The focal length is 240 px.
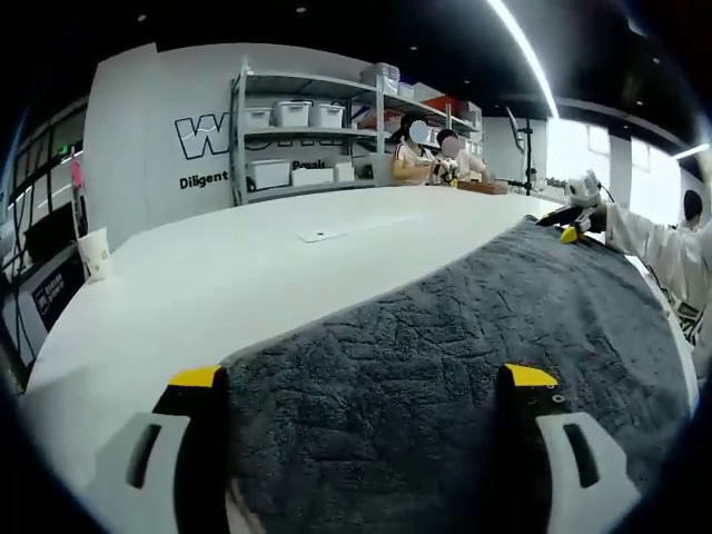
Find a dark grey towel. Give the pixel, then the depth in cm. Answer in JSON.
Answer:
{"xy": [467, 334], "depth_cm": 13.8}

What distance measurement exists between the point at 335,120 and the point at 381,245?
221.4 centimetres

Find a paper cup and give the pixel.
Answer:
(95, 254)

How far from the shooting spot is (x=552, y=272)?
0.217 metres

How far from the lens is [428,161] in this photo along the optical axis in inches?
59.44

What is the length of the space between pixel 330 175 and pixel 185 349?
2.610 metres

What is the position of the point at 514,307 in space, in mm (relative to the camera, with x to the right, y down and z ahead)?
(126, 34, 161)

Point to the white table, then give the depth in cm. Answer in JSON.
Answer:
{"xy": [223, 267], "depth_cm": 25.1}

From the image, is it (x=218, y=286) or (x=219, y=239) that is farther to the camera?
(x=219, y=239)

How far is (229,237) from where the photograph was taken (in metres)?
0.375

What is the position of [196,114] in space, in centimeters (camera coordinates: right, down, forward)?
(-167.5, -155.6, 156.7)

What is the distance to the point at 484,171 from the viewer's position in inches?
78.89

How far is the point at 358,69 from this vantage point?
2.468 m

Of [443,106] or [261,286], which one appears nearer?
[261,286]

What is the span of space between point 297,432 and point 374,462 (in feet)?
0.114

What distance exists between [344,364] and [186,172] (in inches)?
102.02

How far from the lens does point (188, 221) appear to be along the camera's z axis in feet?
1.920

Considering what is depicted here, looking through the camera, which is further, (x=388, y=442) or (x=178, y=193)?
(x=178, y=193)

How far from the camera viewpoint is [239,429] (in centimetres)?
7.4

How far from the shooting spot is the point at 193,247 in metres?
0.336
